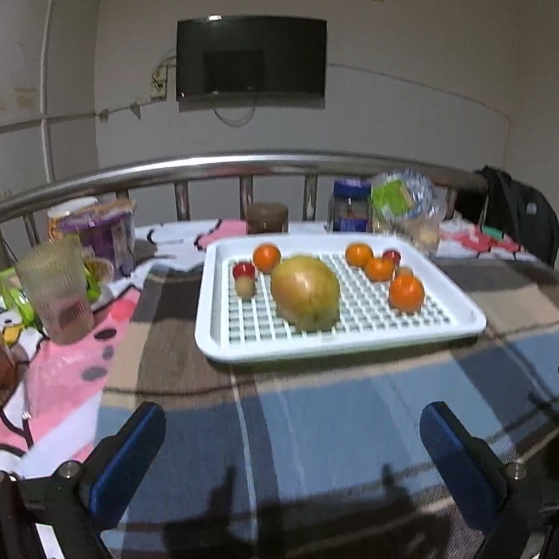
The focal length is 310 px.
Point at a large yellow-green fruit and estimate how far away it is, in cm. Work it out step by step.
Position in the image: (305, 292)
Edge pixels: (270, 293), (340, 293)
Size in pixels = 340 − 270 = 70 px
True size ≈ 6.8 cm
Distance = focal length × true size ÷ size in pixels = 310 × 6.8 ÷ 70 = 30.1 cm
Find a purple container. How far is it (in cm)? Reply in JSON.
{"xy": [107, 236], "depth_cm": 36.2}
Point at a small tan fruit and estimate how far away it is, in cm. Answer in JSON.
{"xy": [245, 288], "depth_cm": 35.6}
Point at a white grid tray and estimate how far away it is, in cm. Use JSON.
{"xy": [346, 338], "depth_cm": 26.9}
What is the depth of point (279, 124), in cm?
141.8
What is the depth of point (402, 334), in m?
0.28
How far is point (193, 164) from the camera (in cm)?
55.9
